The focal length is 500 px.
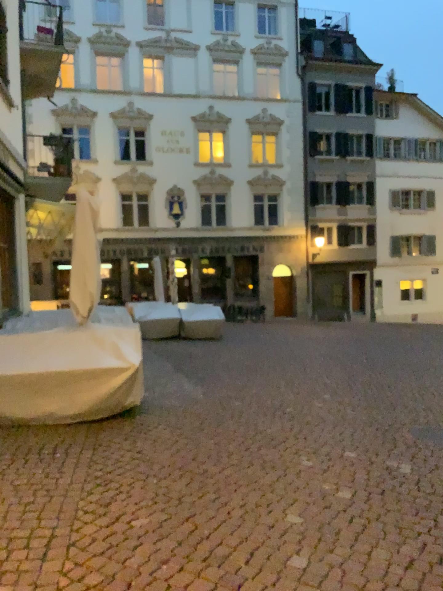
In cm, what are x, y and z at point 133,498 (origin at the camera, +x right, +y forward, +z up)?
(-56, 320, -135)

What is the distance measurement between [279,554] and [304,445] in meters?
1.89

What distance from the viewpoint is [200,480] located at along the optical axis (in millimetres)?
3529

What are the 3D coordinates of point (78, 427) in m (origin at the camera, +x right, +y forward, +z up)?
(-1.35, 4.72, -1.31)

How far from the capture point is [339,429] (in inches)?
193

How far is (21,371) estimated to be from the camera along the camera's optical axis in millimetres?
4750

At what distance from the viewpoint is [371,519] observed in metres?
3.00

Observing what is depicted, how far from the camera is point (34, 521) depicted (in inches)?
114

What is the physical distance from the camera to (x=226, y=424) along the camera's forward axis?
4.91m

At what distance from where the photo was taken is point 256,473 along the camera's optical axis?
12.1 ft

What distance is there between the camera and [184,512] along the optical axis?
3.01 m

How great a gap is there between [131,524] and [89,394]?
2131mm

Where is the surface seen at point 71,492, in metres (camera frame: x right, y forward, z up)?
(-0.99, 3.29, -1.35)

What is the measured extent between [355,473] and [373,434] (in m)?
1.12

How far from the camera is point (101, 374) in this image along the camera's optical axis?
195 inches
